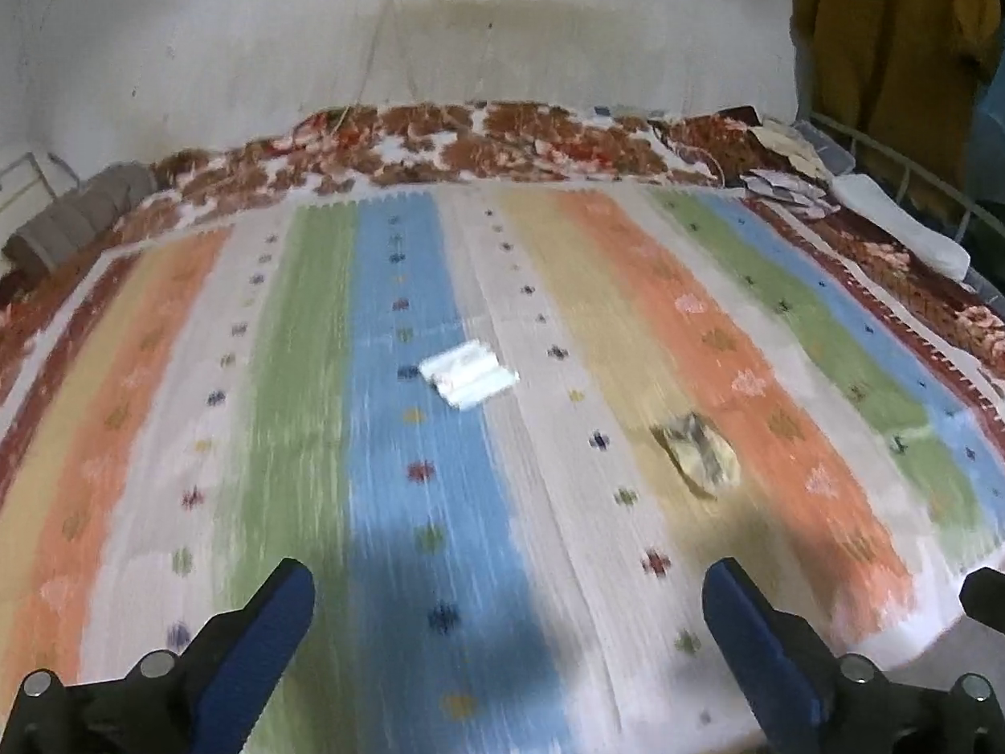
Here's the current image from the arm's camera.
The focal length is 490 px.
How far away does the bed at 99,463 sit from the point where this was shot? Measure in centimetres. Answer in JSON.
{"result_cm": 35.3}
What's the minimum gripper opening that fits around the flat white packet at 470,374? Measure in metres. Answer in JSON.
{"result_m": 0.064}
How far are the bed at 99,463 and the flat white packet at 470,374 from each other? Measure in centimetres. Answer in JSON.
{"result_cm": 37.7}
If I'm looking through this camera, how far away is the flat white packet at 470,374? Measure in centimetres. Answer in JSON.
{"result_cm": 43.4}
